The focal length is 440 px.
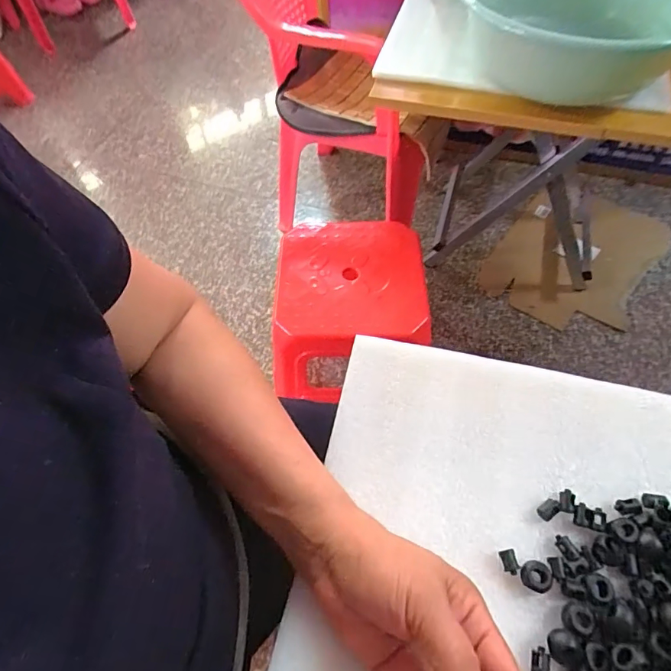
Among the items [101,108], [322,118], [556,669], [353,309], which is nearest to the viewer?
[556,669]

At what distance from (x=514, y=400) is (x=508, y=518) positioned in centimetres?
8.5

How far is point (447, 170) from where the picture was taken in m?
1.284

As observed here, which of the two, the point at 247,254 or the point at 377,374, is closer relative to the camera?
the point at 377,374

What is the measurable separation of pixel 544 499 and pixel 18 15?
2.516 meters

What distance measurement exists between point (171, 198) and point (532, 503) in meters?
1.252

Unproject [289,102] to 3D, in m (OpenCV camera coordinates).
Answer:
(-0.096, -0.483, 0.909)

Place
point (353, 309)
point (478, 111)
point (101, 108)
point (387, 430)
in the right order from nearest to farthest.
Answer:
1. point (387, 430)
2. point (478, 111)
3. point (353, 309)
4. point (101, 108)

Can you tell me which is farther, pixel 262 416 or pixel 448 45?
pixel 448 45

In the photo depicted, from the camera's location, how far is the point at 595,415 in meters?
0.324

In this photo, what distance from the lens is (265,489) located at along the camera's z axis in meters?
0.283

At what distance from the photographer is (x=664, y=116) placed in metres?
0.564

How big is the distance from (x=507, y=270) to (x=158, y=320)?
0.983 meters

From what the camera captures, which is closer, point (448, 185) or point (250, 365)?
point (250, 365)

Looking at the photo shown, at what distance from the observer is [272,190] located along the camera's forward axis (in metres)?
1.294

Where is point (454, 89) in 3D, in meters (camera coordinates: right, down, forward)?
(0.166, -0.343, 0.612)

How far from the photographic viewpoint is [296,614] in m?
0.271

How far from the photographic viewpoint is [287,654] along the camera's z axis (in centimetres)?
26.2

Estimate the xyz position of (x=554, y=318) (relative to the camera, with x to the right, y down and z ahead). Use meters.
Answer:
(0.512, -0.040, 1.023)

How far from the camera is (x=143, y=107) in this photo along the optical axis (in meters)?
1.487

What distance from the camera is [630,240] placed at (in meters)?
1.181

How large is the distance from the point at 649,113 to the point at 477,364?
1.588 ft

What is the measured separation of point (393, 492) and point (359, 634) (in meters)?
0.091
